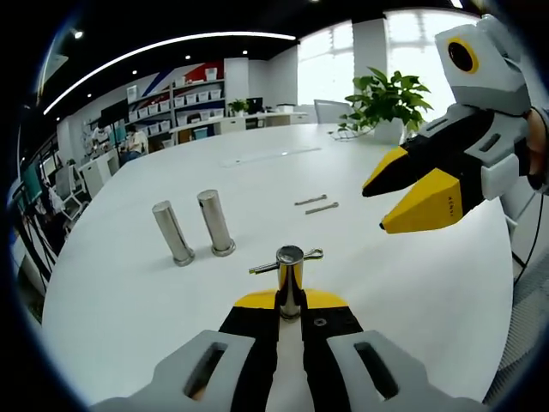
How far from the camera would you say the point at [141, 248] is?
approximately 17.2 centimetres
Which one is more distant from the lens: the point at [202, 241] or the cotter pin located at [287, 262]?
the point at [202, 241]
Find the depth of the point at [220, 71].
approximately 388.3 centimetres
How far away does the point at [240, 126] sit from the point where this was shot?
approximately 253.5 centimetres
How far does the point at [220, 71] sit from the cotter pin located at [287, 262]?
approximately 584.7 centimetres
